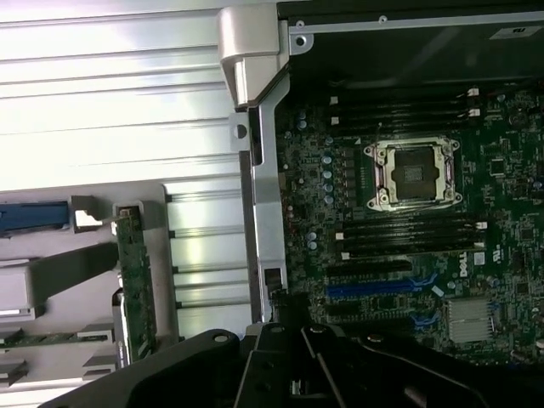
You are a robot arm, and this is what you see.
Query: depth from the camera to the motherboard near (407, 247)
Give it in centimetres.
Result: 35.2 cm
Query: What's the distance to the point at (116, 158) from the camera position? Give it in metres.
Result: 0.365 m
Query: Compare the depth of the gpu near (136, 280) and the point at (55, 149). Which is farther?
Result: the point at (55, 149)
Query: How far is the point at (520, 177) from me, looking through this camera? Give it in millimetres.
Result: 355 mm
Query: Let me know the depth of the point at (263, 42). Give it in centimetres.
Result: 19.8 cm
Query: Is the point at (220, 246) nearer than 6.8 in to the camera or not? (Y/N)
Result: N
